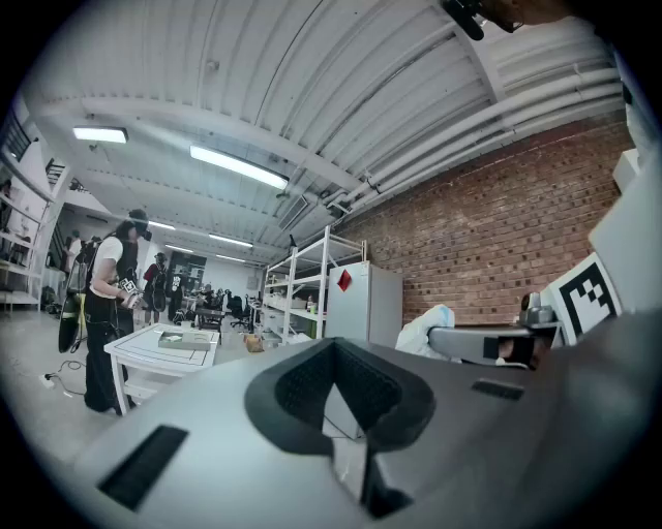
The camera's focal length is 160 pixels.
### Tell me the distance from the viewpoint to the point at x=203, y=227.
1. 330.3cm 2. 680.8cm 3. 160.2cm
1

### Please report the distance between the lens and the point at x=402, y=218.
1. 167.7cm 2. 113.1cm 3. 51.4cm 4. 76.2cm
1

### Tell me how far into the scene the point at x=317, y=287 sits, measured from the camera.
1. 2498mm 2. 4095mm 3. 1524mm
1

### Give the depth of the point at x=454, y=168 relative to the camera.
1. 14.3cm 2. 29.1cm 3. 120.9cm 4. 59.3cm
3

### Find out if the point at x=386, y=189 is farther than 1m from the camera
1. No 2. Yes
2

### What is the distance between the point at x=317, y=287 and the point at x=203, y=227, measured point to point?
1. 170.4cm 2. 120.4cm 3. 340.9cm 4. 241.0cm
3

